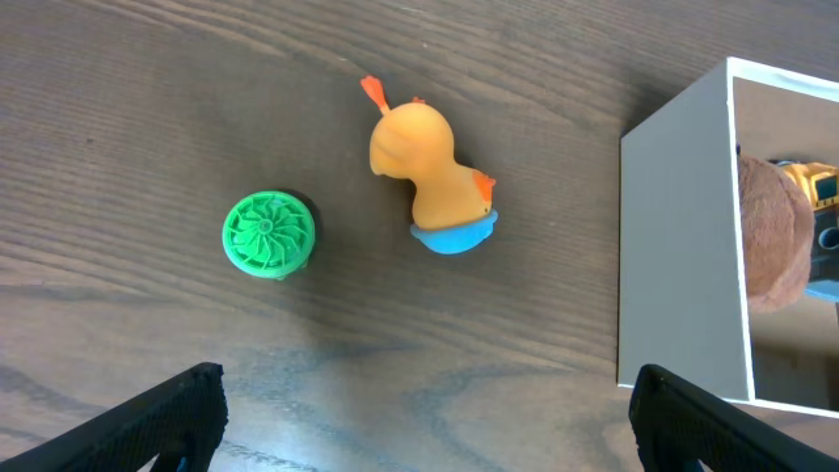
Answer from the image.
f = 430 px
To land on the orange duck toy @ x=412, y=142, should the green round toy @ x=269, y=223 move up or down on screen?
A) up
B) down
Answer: A) up
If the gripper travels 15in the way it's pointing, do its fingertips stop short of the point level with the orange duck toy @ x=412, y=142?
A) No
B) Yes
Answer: A) No
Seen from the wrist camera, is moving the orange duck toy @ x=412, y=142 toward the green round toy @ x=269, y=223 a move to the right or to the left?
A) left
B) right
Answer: A) left
